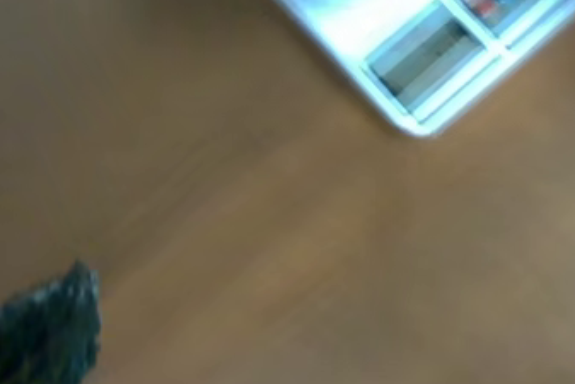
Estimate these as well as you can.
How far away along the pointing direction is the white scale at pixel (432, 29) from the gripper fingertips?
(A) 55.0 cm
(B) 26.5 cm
(B)
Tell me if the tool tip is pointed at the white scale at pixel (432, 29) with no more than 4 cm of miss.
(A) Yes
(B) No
(B)
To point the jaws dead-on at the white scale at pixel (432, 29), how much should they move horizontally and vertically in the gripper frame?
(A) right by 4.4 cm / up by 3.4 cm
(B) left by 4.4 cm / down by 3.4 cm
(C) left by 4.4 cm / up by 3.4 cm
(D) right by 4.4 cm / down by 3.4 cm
(D)
